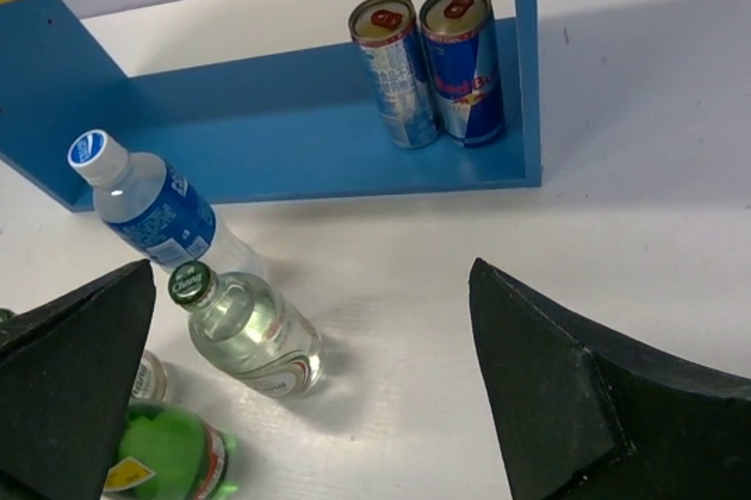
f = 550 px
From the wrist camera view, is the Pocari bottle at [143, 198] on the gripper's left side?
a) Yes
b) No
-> a
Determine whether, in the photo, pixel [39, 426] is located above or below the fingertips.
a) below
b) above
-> a
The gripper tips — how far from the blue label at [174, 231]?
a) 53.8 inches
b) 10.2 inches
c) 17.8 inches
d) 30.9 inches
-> b
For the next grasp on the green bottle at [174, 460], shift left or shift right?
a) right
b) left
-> b
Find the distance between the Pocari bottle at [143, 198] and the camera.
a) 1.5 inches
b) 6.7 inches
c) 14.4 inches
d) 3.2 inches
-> c
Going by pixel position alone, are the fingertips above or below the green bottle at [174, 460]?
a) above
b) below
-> a
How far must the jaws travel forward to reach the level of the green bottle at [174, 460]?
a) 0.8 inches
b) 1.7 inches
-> a
